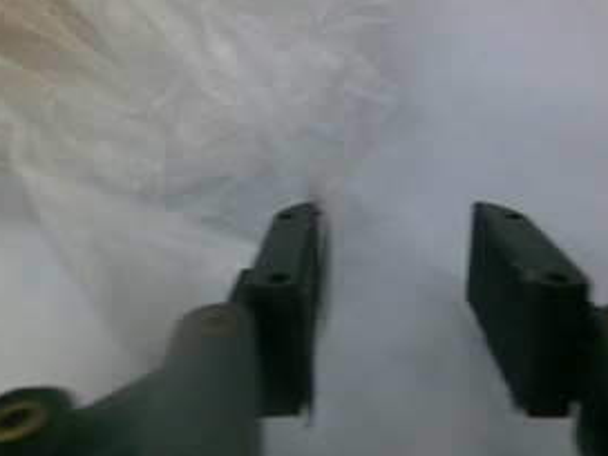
[request] Work out how far the surface at [553, 401] is from the camera's viewpoint.
[reply] I'd say 7.1 cm.
[request] Guess how far the surface at [580, 159] is from the lens.
[reply] Estimated at 13.5 cm.
[request] Tell me the distance between the camera and the surface at [515, 25].
[reply] Roughly 16.8 cm from the viewpoint.
